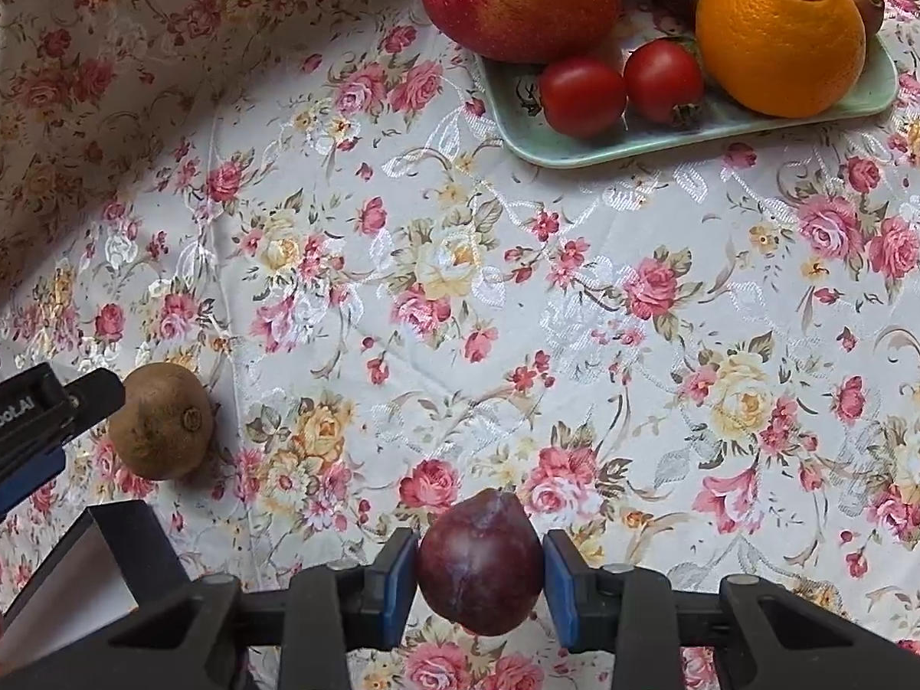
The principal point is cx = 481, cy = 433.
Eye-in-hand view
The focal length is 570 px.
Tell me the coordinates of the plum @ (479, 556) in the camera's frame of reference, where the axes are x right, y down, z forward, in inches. -0.1, 1.2, 4.5
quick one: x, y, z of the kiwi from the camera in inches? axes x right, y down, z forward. -5.2, 0.4, 8.2
